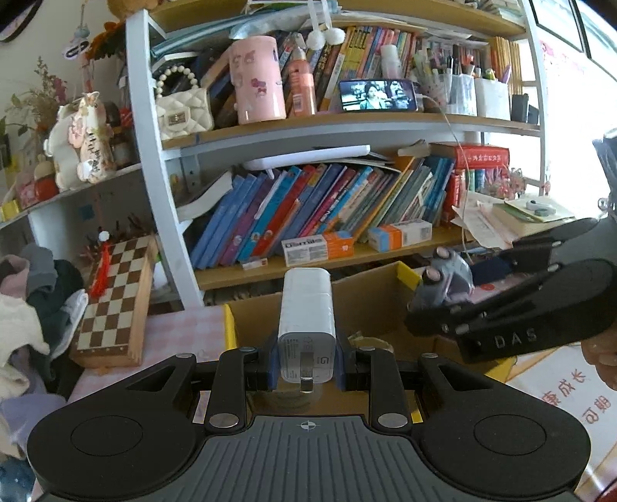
is the point at (275, 172) nearer to camera compared to the pink checked cover near (181, 331)

no

Next, the distance between the cardboard box near (370, 304) and the wooden chessboard near (115, 304).

Estimated: 0.435 meters.

What's the depth of the cardboard box near (370, 304) in this frame?

0.390 meters or so.

What's the spatial distance between the point at (384, 441) and the pink checked cover near (181, 331)?

Around 0.511 meters, point to point.

What's the camera's distance to the point at (366, 298)?

Estimated at 0.384 meters.

